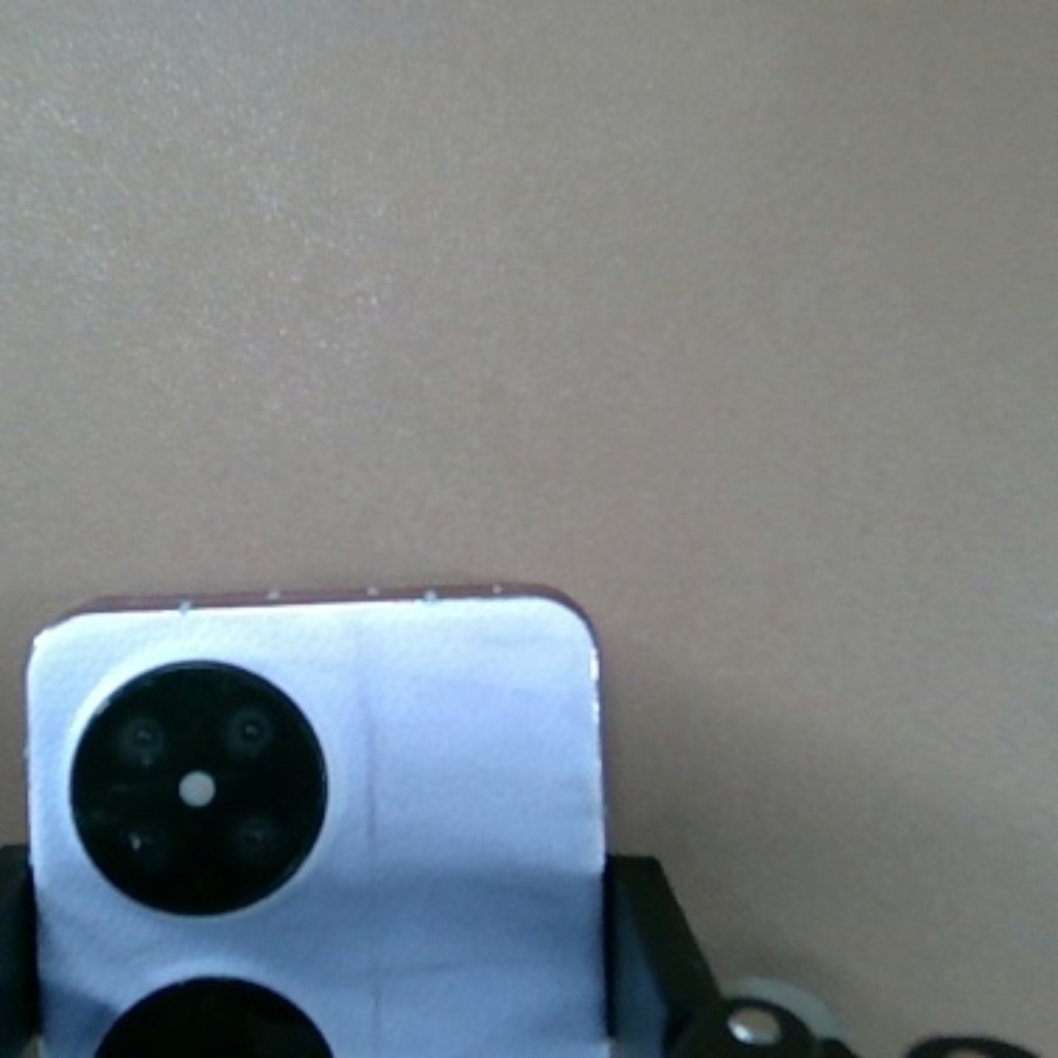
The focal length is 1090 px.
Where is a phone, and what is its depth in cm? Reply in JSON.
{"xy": [320, 810], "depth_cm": 14.1}
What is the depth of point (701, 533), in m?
0.16
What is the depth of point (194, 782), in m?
0.14
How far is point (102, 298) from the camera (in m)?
0.16
